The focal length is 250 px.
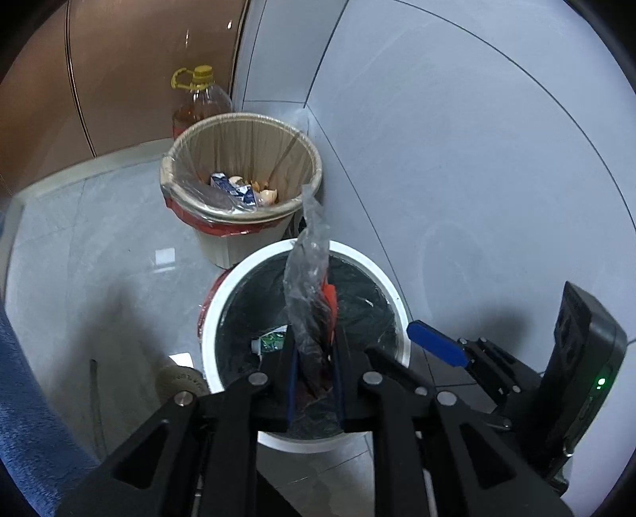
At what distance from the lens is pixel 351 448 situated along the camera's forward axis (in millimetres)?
435

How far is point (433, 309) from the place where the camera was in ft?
0.904

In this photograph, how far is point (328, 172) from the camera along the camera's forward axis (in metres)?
0.439

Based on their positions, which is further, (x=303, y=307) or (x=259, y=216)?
(x=259, y=216)

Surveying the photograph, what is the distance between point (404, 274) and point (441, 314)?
0.076m

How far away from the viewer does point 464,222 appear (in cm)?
21.4

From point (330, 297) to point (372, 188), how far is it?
28.3 centimetres

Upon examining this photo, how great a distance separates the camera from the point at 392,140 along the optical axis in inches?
10.94

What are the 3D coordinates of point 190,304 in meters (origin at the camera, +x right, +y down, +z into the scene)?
(-0.284, 0.081, 0.501)

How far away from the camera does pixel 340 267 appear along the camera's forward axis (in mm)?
310

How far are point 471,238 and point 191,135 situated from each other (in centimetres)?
46.3

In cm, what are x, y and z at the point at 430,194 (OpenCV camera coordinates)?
(13.2, -8.4, 24.7)

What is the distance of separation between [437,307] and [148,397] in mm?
568

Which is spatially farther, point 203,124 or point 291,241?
point 203,124

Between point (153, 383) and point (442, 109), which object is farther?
point (153, 383)

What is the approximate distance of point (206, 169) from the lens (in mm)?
462

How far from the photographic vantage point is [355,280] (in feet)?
1.042

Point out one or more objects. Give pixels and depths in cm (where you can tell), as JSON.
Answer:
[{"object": "crumpled clear plastic wrapper", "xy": [310, 286]}, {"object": "tan bin", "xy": [243, 119], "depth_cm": 41.7}, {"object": "white bin", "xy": [223, 302], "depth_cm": 22.5}]
